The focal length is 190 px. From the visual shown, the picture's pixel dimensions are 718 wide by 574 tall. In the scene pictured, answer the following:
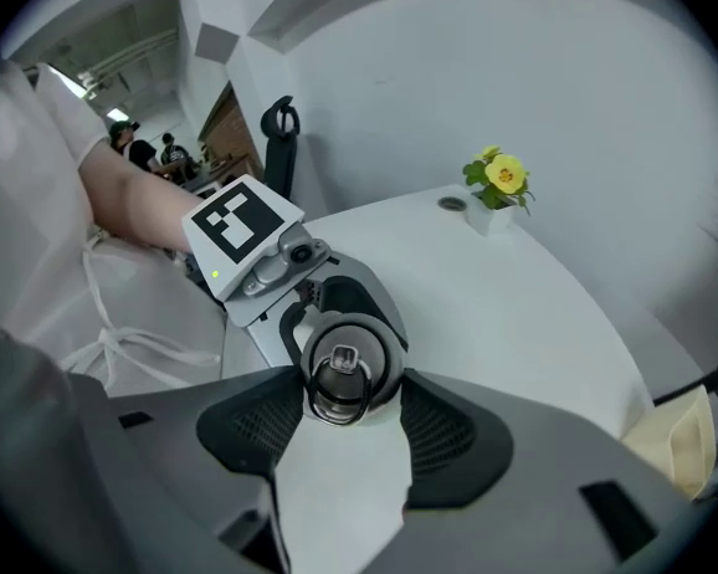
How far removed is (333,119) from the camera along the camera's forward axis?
656mm

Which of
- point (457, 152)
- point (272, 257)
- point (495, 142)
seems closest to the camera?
point (272, 257)

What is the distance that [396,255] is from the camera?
1.045 feet

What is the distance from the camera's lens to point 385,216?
0.39m

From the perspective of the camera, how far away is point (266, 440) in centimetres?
6.2

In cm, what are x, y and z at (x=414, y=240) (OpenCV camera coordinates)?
(10.3, -8.6, 33.5)

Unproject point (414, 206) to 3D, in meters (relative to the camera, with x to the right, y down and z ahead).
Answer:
(0.129, -0.185, 0.403)

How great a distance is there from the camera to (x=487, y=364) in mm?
192

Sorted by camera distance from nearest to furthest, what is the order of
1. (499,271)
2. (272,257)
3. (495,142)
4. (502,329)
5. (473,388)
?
(473,388) → (272,257) → (502,329) → (499,271) → (495,142)

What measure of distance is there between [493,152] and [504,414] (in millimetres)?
341

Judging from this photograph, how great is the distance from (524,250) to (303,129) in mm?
1126

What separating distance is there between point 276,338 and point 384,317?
3.48 inches

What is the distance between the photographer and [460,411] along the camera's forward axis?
5.1 cm

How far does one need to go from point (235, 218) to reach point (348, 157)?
0.84 meters

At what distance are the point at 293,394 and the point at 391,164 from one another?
79.2cm

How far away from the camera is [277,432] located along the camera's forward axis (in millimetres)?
70

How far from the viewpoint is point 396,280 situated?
287 millimetres

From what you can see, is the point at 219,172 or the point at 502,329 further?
the point at 219,172

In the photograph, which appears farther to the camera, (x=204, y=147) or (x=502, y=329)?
(x=204, y=147)

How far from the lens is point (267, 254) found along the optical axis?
0.14 metres

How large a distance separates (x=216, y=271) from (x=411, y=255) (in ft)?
0.92

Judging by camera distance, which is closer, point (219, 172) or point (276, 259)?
point (276, 259)

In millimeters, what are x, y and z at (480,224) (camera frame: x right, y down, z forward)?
(228, -116, 306)
